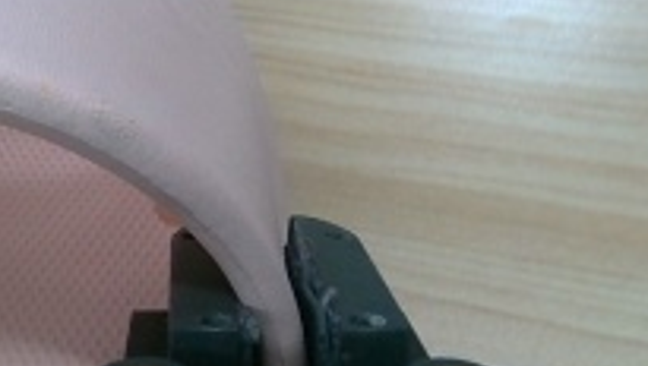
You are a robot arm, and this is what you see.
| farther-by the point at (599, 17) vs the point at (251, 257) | 0.14 m. |
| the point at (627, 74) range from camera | 0.21 m. |
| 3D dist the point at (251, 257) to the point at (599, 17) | 0.18 m. |
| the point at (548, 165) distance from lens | 0.20 m. |
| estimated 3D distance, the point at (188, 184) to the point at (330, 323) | 0.02 m. |
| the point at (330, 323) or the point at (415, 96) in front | The point at (330, 323). |
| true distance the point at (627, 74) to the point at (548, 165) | 0.04 m. |
